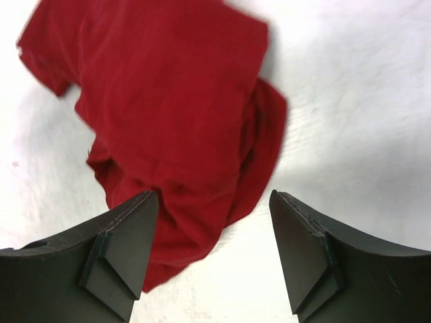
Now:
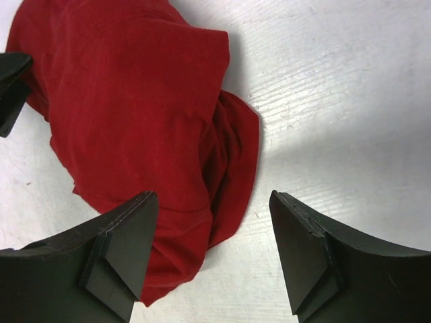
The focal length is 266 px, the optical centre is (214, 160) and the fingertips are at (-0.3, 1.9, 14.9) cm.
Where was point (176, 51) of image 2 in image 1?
[229, 26]
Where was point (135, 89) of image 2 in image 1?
[190, 52]
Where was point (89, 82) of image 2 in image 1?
[140, 43]
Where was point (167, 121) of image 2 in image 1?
[216, 85]
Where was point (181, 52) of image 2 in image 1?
[233, 29]
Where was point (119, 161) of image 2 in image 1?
[159, 121]
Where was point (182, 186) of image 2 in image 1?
[219, 148]
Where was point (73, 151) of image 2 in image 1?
[107, 111]
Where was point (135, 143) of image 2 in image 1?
[179, 104]
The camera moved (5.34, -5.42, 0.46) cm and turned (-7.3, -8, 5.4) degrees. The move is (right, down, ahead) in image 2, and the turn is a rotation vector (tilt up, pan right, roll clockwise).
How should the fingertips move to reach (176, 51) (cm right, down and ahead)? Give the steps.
In image 1: (229, 26)
Lens distortion: small
Without the rotation = (229, 26) rotated by (7.3, 8, -5.4) degrees = (254, -25)
Parallax in x = 254 - 176 = 78 px
Pixels from centre = 254 - 214 = 40 px
Depth = (focal length * move right - pixels from centre * move ahead) / parallax = (266 * 5.34 - 40 * 0.46) / 78 = (1420.44 - 18.4) / 78 = 1402.04 / 78 = 18.0 cm
Right of the camera = (x - centre x) * depth / focal length = (176 - 214) * 18.0 / 266 = -2.6 cm
Down from the camera = (y - centre y) * depth / focal length = (51 - 160) * 18.0 / 266 = -7.4 cm
From the fingertips = (right, down, depth) - fingertips = (-2.6, -7.4, 18.0) - (-0.3, 1.9, 14.9) = (-2.3, -9.3, 3.1) cm
Between the fingers? no
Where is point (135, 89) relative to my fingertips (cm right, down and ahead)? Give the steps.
In image 1: (190, 52)
Lens distortion: small
Without the rotation = (190, 52) rotated by (7.3, 8, -5.4) degrees = (215, 12)
Parallax in x = 215 - 135 = 80 px
Pixels from centre = 215 - 214 = 1 px
Depth = (focal length * move right - pixels from centre * move ahead) / parallax = (266 * 5.34 - 1 * 0.46) / 80 = (1420.44 - 0.46) / 80 = 1419.98 / 80 = 17.7 cm
Right of the camera = (x - centre x) * depth / focal length = (135 - 214) * 17.7 / 266 = -5.3 cm
Down from the camera = (y - centre y) * depth / focal length = (89 - 160) * 17.7 / 266 = -4.7 cm
From the fingertips = (right, down, depth) - fingertips = (-5.3, -4.7, 17.7) - (-0.3, 1.9, 14.9) = (-5.0, -6.6, 2.8) cm
Between the fingers? no
